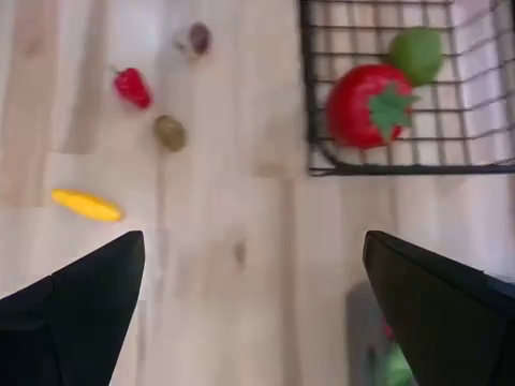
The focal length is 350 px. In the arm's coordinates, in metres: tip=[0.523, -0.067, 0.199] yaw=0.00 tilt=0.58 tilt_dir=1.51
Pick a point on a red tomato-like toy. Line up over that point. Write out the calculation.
Red tomato-like toy: pixel (371, 100)
Where the gripper would land: (234, 262)
Offset right in the picture ≈ 0.100 m
Offset up in the picture ≈ 0.118 m
Picture right, in the arm's axes = (cos(yaw), sin(yaw)) = (cos(0.00), sin(0.00)) = (1.000, 0.000)
Picture up, in the arm's axes = (-sin(yaw), cos(yaw)) = (0.000, 1.000)
Move = offset right * picture right + offset up * picture up = 0.100 * (1.000, 0.000) + 0.118 * (0.000, 1.000) = (0.100, 0.118) m
Goal = tip + move = (0.523, -0.067) + (0.100, 0.118) = (0.623, 0.051) m
Distance to move = sqrt(0.100^2 + 0.118^2) = 0.155 m
Already lined up (within 0.02 m)? 0.155 >= 0.02, so no
